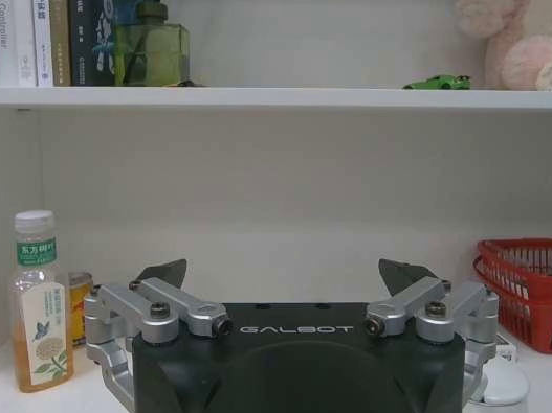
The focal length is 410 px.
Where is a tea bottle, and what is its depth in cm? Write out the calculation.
Position in the image: (39, 304)
Endpoints: (34, 210), (45, 388)
Span in the image = √((45 - 34)² + (388 - 210)²) = 178 px
Real span ≈ 20.8 cm
Depth = focal length × real span / span in the image = 410 × 20.8 / 178 = 47.9 cm
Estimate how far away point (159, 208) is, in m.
0.686
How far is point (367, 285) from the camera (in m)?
0.711
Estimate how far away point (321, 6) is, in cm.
65.3
